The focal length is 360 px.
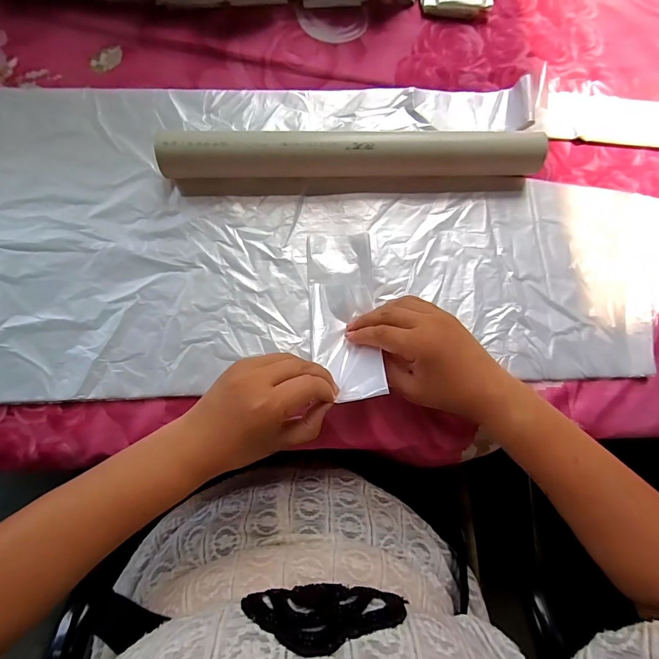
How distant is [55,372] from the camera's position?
0.313m

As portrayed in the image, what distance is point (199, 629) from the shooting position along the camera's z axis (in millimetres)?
197

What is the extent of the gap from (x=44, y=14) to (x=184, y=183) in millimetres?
231

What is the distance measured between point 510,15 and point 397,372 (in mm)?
422

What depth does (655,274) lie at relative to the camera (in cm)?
35.3

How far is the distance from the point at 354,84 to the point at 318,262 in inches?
7.77

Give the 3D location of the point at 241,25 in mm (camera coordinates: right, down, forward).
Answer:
(-93, -323, 379)

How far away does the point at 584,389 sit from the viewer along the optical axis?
339mm

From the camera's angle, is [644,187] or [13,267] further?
[644,187]

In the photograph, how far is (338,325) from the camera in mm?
330

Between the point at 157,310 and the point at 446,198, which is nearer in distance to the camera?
the point at 157,310

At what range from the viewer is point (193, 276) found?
0.333m

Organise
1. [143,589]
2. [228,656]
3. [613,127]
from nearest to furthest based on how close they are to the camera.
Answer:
[228,656]
[143,589]
[613,127]

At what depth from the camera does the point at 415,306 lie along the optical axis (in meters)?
0.300

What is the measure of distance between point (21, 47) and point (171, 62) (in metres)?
0.146

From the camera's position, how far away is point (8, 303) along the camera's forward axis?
317 millimetres

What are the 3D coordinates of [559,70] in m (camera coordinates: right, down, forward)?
(0.249, -0.281, 0.387)

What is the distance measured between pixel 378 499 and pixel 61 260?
377 millimetres

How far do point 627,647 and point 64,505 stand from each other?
0.365 metres

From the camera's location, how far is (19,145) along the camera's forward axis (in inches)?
13.23

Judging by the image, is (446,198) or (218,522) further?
(446,198)

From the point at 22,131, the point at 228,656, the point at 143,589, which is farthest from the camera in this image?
the point at 22,131

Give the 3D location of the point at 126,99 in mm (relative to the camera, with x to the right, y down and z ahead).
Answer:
(-201, -227, 353)
